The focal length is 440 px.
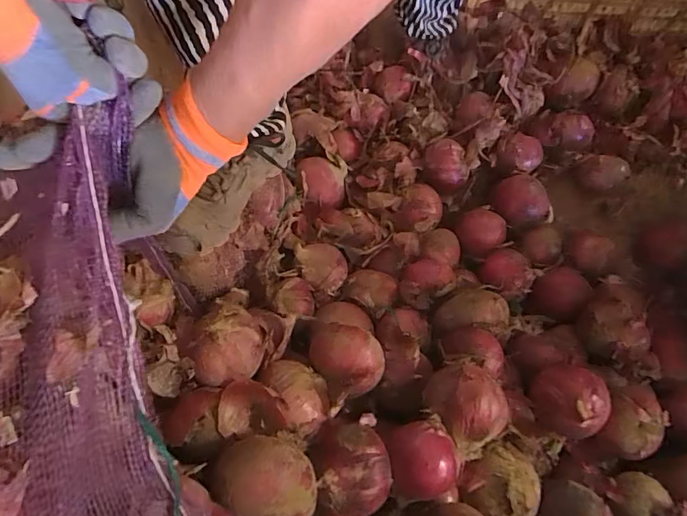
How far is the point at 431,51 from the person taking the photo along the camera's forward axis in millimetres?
763

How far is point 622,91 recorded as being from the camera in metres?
0.762

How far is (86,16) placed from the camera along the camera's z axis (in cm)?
27.3

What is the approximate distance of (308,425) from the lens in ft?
1.471

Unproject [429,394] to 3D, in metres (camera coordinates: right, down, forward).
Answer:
(0.096, 0.153, 0.495)

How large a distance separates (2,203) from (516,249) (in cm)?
64.8

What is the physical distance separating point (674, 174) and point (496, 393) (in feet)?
2.060

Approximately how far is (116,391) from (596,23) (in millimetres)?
925

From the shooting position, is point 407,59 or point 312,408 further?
point 407,59

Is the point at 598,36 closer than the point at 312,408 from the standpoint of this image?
No

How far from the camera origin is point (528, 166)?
0.741 m

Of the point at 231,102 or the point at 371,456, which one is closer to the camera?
the point at 231,102

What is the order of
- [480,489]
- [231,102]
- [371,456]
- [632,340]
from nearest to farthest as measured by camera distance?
[231,102] < [371,456] < [480,489] < [632,340]

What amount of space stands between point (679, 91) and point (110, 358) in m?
0.933

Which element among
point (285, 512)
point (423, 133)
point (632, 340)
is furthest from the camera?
point (423, 133)

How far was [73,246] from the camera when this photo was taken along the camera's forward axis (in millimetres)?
271

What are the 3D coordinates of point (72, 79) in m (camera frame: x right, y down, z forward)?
(-0.159, -0.105, 0.258)

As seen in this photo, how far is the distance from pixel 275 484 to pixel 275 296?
0.737 ft

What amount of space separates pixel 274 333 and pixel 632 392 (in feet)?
1.547

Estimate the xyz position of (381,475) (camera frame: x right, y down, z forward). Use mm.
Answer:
(36, 207, 420)

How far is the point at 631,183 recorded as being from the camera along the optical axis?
0.804 m

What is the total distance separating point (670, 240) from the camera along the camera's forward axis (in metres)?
0.785

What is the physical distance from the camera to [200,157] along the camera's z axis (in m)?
0.319
